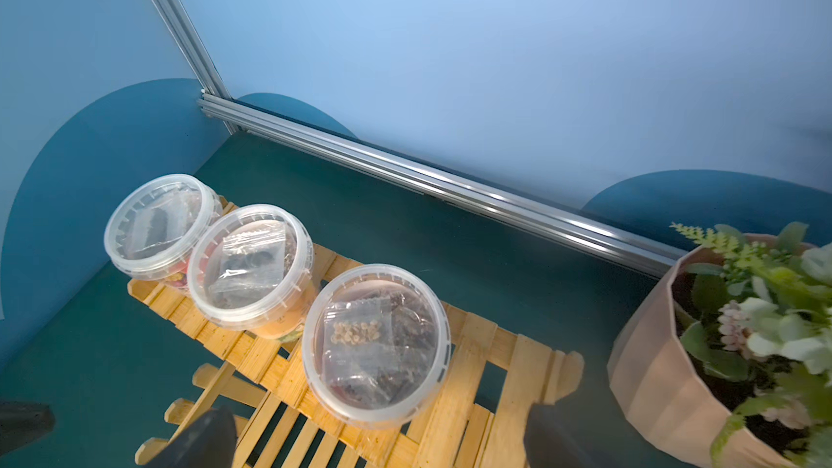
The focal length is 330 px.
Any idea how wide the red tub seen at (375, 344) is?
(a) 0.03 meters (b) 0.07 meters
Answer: (b) 0.07 meters
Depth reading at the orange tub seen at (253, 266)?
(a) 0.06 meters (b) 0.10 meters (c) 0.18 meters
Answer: (c) 0.18 meters
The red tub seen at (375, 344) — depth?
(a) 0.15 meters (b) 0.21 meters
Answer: (a) 0.15 meters
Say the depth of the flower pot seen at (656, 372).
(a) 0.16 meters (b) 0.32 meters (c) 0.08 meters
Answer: (b) 0.32 meters
